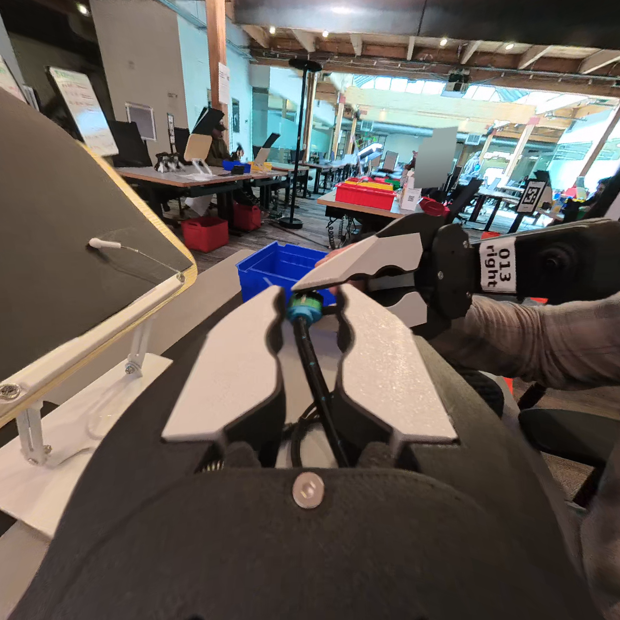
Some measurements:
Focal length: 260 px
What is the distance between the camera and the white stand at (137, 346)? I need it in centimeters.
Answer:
I'd say 37.0 centimeters.
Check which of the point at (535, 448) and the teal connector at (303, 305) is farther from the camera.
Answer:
The point at (535, 448) is more distant.
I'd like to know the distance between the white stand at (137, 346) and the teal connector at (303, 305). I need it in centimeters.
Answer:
Approximately 33.6 centimeters.
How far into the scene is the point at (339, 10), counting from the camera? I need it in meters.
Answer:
It's 3.220 meters away.
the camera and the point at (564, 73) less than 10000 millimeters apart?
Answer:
yes
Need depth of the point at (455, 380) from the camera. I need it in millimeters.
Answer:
76 millimeters from the camera.
